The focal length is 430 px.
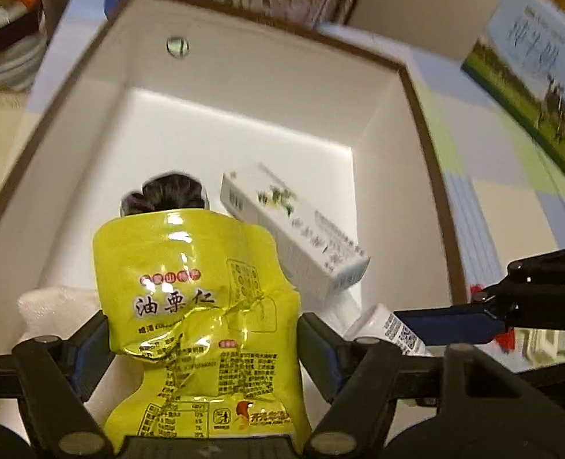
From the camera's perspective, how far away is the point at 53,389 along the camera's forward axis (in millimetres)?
72

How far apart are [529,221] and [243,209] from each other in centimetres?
39.6

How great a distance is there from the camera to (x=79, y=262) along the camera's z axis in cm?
27.1

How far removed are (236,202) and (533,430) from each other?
0.923 ft

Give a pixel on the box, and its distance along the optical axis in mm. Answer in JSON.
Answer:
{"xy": [414, 112], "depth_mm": 320}

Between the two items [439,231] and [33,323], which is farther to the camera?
[439,231]

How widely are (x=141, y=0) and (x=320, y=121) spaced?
0.199 metres

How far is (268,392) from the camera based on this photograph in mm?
128

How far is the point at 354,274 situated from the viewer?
0.922ft

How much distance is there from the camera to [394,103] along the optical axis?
0.354m

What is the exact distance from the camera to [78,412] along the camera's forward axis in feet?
0.215

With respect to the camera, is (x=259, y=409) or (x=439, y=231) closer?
(x=259, y=409)

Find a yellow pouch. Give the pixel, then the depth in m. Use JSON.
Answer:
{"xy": [202, 305], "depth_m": 0.132}

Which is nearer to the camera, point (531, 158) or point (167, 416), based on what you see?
point (167, 416)

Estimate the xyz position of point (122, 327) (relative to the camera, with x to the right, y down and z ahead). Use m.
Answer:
(-0.050, 0.032, 0.128)

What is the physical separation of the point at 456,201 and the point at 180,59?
0.327 m

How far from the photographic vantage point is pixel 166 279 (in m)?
0.137

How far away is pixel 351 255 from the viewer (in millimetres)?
281

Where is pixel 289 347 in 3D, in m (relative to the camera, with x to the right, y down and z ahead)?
(0.003, 0.038, 0.138)
